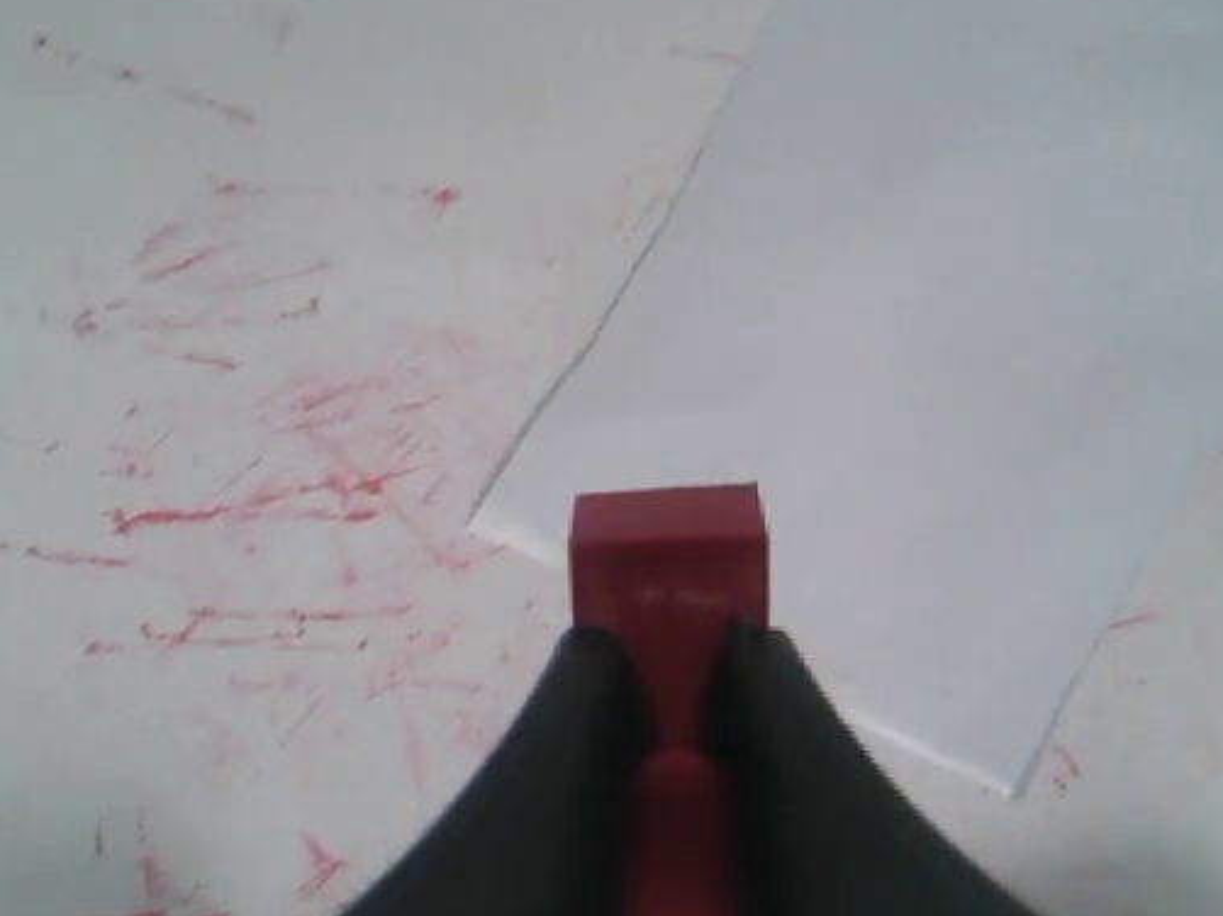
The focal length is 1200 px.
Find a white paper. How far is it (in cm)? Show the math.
Location: (1041, 159)
Endpoints: (707, 144), (1217, 435)
Size in pixels = sqrt((1217 - 707)^2 + (435 - 144)^2) = 587 px
True size ≈ 10.4 cm
Distance = focal length * true size / size in pixels = 1200 * 10.4 / 587 = 21.3 cm
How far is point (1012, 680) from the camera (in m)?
0.220
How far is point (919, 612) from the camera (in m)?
0.218
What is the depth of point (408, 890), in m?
0.073
